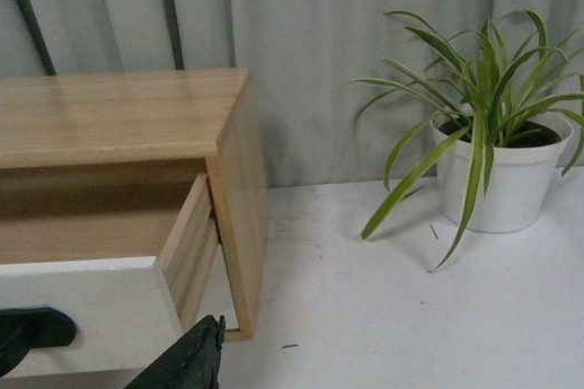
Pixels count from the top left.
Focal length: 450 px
- gripper translation to the handle at pixel (16, 329): 0.17 m to the left / 0.08 m down / 0.08 m forward
- the drawer at pixel (98, 273) left/right from fingers: 0.12 m to the left
- depth to the drawer at pixel (98, 273): 0.21 m
